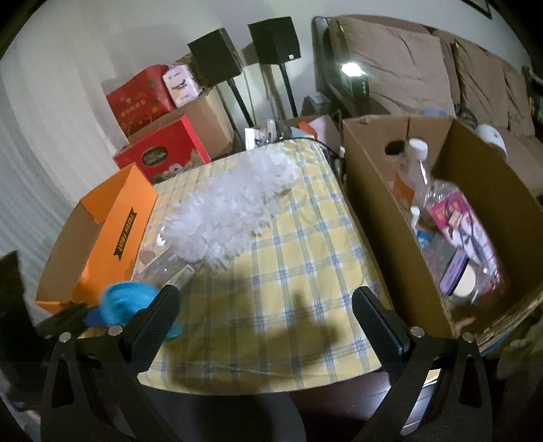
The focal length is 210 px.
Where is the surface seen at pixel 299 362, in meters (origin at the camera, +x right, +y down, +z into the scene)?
(0.029, 0.120, 0.150)

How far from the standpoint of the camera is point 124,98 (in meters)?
0.525

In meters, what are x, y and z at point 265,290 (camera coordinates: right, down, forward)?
(-0.001, 0.068, 0.209)

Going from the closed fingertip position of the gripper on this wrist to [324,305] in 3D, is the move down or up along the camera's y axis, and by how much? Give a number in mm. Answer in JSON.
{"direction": "down", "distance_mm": 39}

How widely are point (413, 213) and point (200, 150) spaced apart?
70.8 cm

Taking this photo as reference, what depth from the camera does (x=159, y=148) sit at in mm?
634

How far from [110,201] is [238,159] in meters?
0.324

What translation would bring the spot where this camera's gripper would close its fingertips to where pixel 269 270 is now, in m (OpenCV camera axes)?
(0.002, 0.013, 0.094)

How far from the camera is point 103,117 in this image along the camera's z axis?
53.5cm

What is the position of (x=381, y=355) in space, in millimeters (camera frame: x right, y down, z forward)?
(50, 56, 67)

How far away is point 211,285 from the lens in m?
0.230

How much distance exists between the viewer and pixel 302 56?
31.46 inches

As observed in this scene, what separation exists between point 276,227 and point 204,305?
129mm

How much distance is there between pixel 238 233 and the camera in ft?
0.755

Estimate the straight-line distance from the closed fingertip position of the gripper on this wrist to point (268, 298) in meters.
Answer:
0.082

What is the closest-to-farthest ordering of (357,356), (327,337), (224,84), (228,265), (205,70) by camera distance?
(357,356), (327,337), (228,265), (205,70), (224,84)

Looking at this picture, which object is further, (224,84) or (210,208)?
(224,84)

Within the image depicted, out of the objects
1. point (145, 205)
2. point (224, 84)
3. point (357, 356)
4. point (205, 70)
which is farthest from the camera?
point (224, 84)

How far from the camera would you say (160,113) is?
0.613 m

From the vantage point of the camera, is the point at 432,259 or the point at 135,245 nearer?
the point at 432,259

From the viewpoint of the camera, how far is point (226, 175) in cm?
23.9

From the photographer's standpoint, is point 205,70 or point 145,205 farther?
point 205,70

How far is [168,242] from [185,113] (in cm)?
62.6

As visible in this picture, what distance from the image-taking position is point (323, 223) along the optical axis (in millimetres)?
242

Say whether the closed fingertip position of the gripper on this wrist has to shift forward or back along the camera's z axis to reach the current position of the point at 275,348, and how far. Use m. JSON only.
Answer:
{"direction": "forward", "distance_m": 0.036}

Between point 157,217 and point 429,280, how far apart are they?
0.407m

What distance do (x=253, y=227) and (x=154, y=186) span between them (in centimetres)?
32.4
